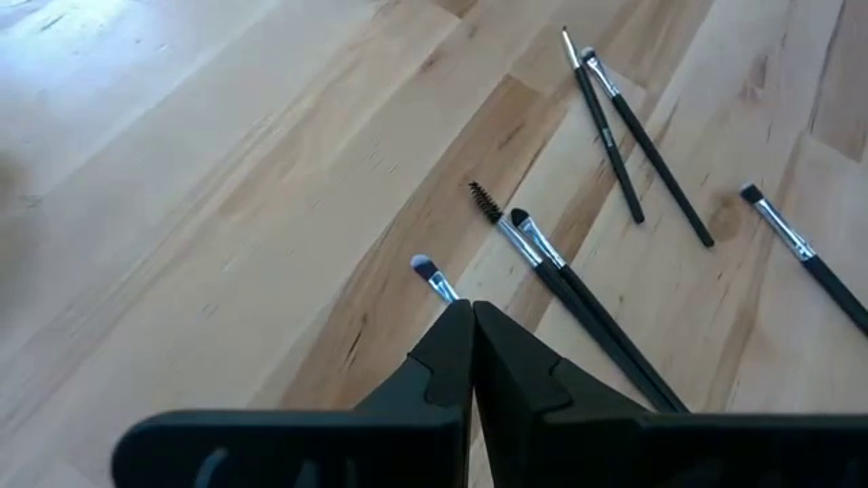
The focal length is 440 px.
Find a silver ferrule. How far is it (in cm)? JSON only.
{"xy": [794, 241], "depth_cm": 24.7}
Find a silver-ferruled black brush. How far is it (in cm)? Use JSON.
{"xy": [589, 56], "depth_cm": 27.6}
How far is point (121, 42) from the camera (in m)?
0.231
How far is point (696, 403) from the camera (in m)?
0.209
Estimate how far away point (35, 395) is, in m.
0.170
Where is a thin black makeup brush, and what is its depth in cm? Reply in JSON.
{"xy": [544, 266], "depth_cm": 21.8}
